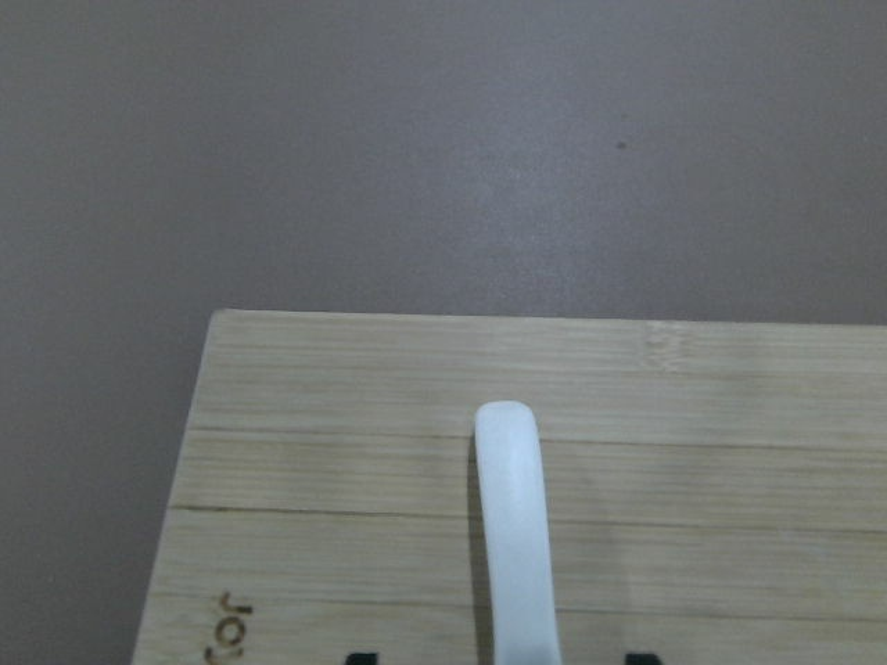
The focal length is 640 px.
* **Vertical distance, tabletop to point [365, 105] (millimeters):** 0
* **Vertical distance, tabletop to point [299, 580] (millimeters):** 17
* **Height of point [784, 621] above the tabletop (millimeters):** 18
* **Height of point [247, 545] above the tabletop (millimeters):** 18
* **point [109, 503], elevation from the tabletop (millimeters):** 0
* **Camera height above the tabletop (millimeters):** 197
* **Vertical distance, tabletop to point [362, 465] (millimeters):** 18
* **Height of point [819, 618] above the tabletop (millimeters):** 18
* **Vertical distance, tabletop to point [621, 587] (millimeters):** 18
